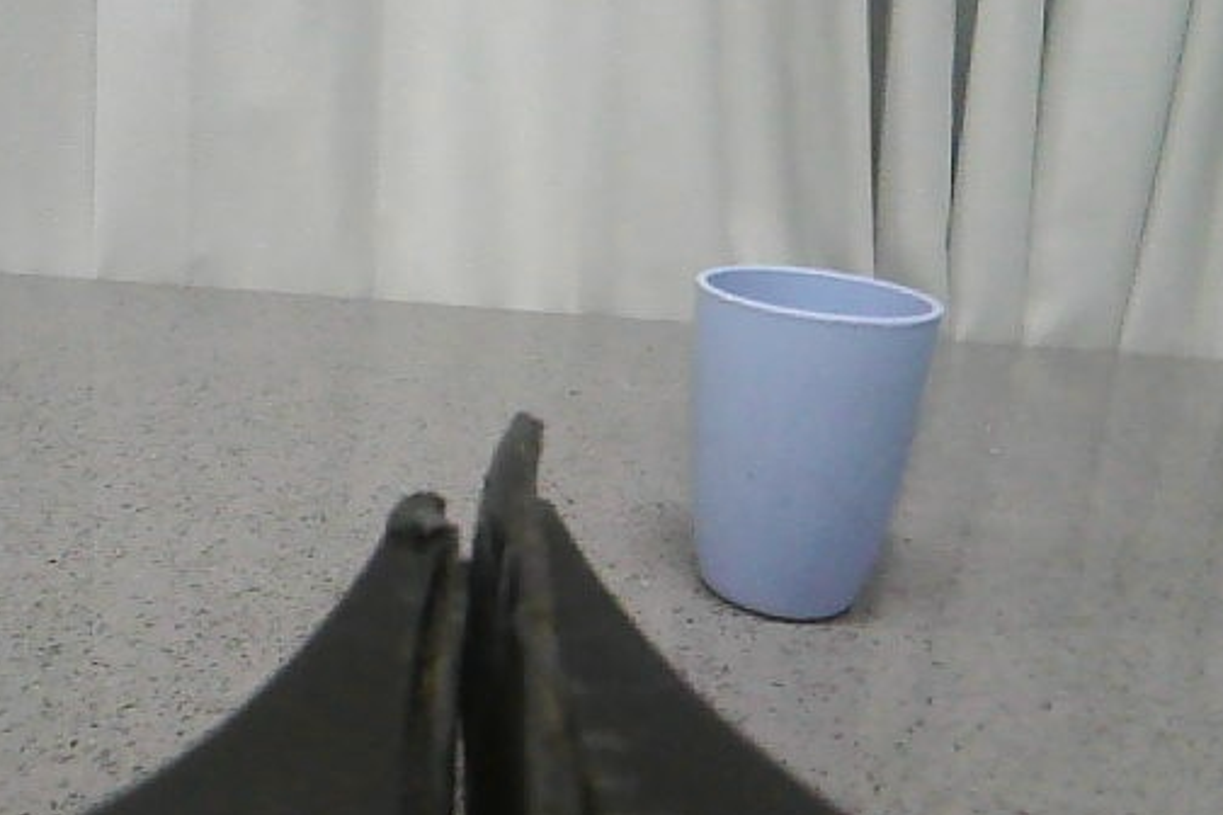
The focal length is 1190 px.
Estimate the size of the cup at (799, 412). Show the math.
Actual size ≈ 12.3 cm
Edges: (764, 612), (824, 270)
Apparent size = √((824 − 764)² + (612 − 270)²) = 347 px
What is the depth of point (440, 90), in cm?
76.6
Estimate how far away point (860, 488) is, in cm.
37.9
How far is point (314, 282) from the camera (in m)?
0.796
